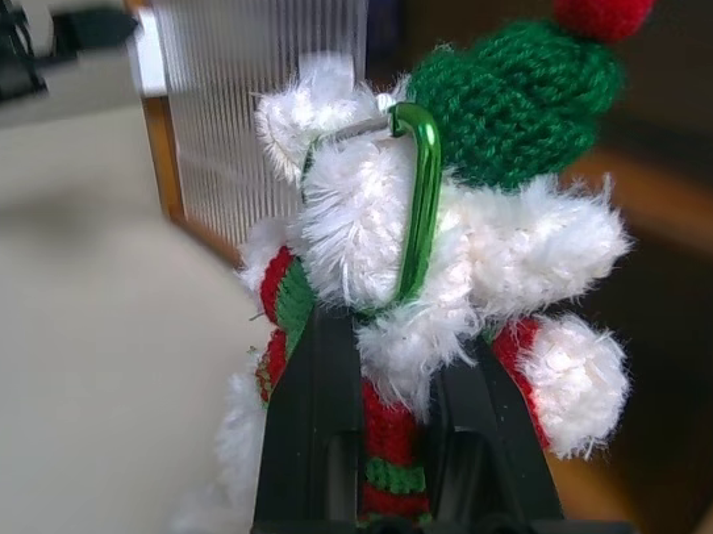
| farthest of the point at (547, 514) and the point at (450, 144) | the point at (450, 144) |
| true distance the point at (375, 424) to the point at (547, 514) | 2.8 centimeters |
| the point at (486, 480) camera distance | 6.7 centimeters |
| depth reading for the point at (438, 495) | 7.3 centimeters |
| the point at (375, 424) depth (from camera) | 8.0 centimeters |
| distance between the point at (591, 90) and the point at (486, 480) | 6.0 centimeters |
